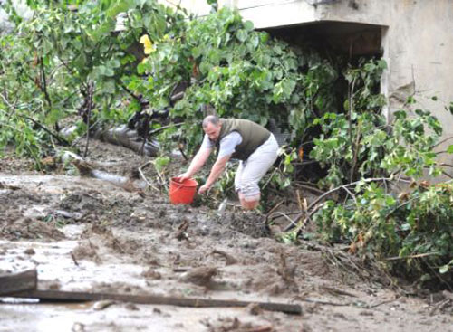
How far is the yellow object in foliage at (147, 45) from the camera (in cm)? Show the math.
Opposite edges: (142, 35), (150, 53)
True span ≈ 30.8 cm
Span in the image = √((150 − 142)² + (53 − 35)²) = 20 px
Focal length ≈ 1300 px
Distance from the camera = focal length × true span ÷ span in the image = 1300 × 30.8 ÷ 20 = 2002.0 cm
